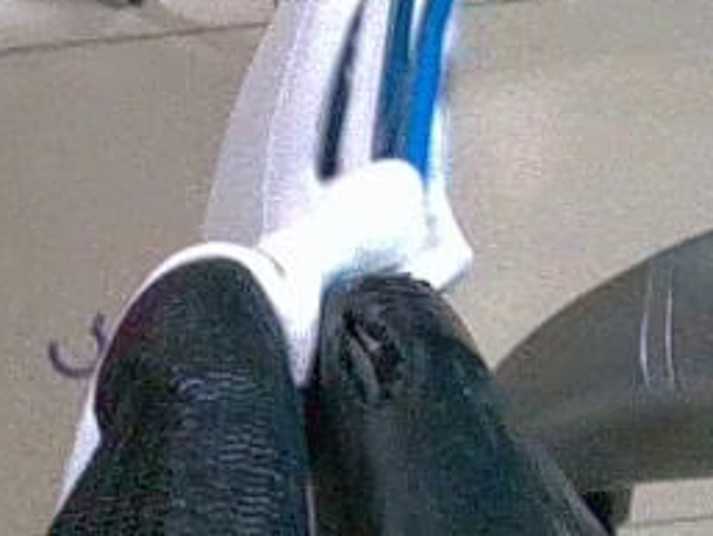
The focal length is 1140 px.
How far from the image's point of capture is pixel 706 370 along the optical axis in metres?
0.419

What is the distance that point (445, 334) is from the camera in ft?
0.267

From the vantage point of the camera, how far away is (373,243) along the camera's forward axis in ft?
0.331

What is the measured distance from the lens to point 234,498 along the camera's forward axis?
0.063m

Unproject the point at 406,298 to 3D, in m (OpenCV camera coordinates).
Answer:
(0.003, 0.002, 0.086)

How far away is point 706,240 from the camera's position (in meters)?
0.441

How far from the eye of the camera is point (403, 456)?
0.069 meters

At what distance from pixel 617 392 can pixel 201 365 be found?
0.404m

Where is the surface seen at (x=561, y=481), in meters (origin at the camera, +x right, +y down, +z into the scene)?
(0.012, 0.013, 0.073)

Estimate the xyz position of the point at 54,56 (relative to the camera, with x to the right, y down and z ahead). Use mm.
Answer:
(-301, -210, 1097)

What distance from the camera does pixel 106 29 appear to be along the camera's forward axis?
1.117 m

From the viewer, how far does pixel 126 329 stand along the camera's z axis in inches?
3.26

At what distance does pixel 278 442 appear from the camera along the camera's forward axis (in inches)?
2.72
